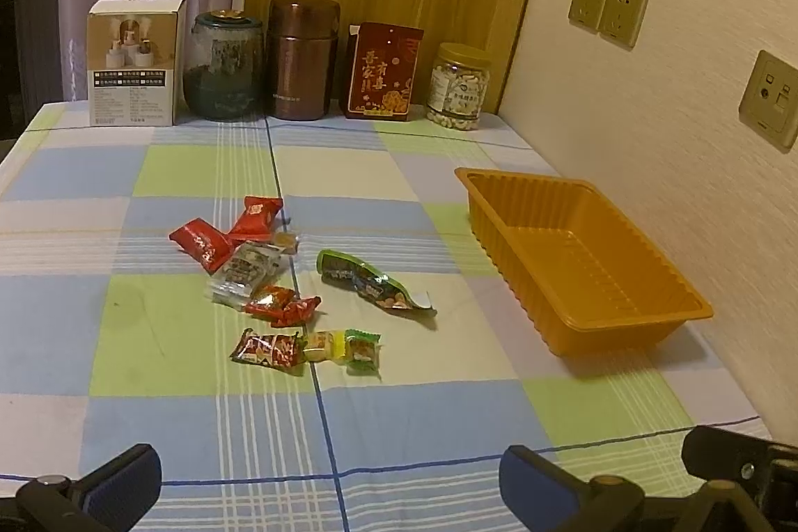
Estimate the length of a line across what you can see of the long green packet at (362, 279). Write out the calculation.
Actual size ≈ 11.2 cm
Endpoints: (317, 257), (430, 313)
Apparent size = √((430 − 317)² + (313 − 257)²) = 126 px
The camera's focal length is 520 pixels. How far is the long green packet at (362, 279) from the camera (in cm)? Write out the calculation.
Depth = focal length × actual size / apparent size = 520 × 11.2 / 126 = 46.2 cm
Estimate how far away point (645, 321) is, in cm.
40.1
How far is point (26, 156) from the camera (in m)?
0.61
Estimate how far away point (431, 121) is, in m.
0.85
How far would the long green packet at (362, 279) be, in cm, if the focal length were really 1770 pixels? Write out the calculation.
Depth = focal length × actual size / apparent size = 1770 × 11.2 / 126 = 157.3 cm
